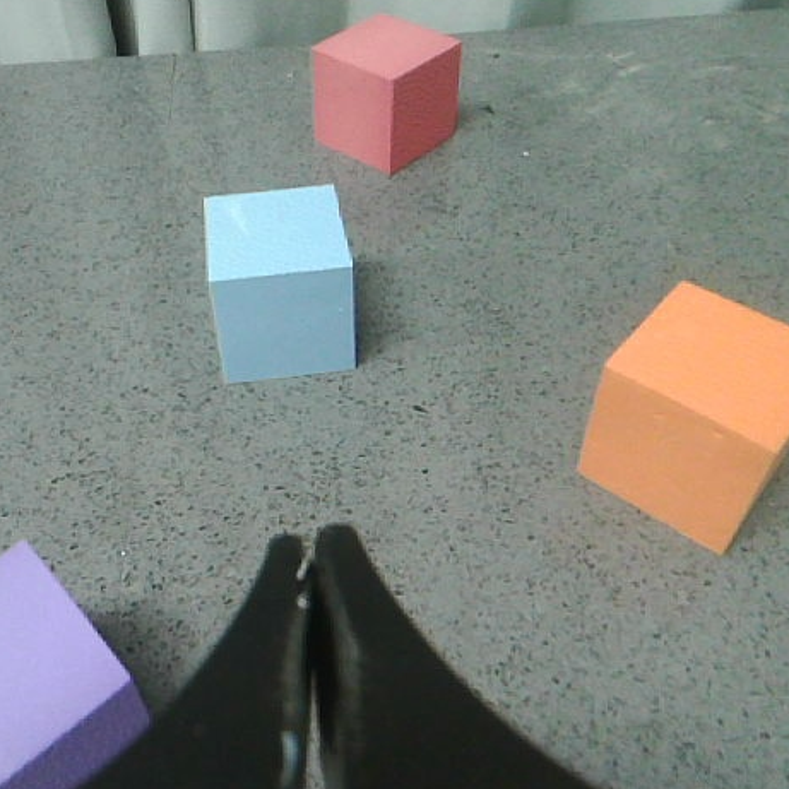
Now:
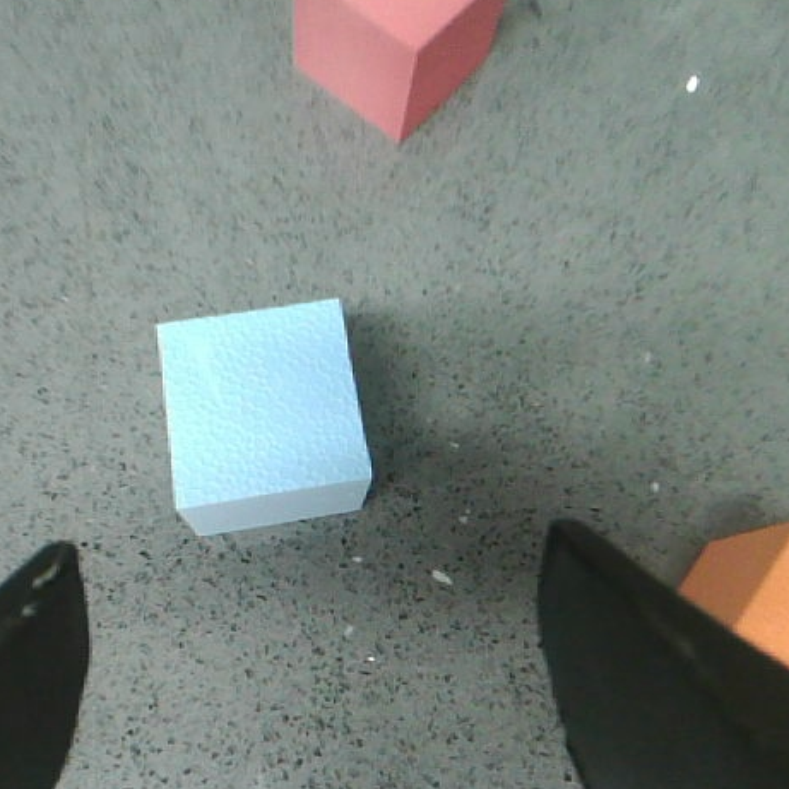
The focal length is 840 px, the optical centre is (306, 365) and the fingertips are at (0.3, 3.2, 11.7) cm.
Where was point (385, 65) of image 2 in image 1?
[373, 105]
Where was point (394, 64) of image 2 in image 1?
[378, 99]
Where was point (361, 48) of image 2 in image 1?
[358, 97]
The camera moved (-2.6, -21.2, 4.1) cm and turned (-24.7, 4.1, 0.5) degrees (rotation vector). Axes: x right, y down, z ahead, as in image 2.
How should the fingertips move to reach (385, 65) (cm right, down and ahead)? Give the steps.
Match in image 1: (373, 105)
Lens distortion: small
With the camera's turn undone = (373, 105) rotated by (24.7, -4.1, -0.5) degrees = (317, -387)
Parallax in y = -387 - 65 = -452 px
Pixels from centre = -387 - 365 = -752 px
Depth = (focal length · move down - pixels from centre · move ahead) / parallax = (840 · (-21.2) - (-752) · 4.1) / (-452) = (-17808 - (-3083.2)) / (-452) = -14724.8 / (-452) = 32.6 cm
Right of the camera = (x - centre x) · depth / focal length = (385 - 306) · 32.6 / 840 = 3.1 cm
Down from the camera = (y - centre y) · depth / focal length = (65 - 365) · 32.6 / 840 = -11.6 cm
Offset = (right, down, depth) - fingertips = (3.1, -11.6, 32.6) - (0.3, 3.2, 11.7) = (2.8, -14.8, 20.9) cm
Would closing now pinch that exact spot? no
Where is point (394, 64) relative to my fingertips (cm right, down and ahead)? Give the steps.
Match in image 1: (378, 99)
Lens distortion: small
With the camera's turn undone = (378, 99) rotated by (24.7, -4.1, -0.5) degrees = (324, -397)
Parallax in y = -397 - 64 = -461 px
Pixels from centre = -397 - 365 = -762 px
Depth = (focal length · move down - pixels from centre · move ahead) / parallax = (840 · (-21.2) - (-762) · 4.1) / (-461) = (-17808 - (-3124.2)) / (-461) = -14683.8 / (-461) = 31.9 cm
Right of the camera = (x - centre x) · depth / focal length = (394 - 306) · 31.9 / 840 = 3.3 cm
Down from the camera = (y - centre y) · depth / focal length = (64 - 365) · 31.9 / 840 = -11.4 cm
Offset = (right, down, depth) - fingertips = (3.3, -11.4, 31.9) - (0.3, 3.2, 11.7) = (3.0, -14.6, 20.2) cm
Would closing now pinch that exact spot? no
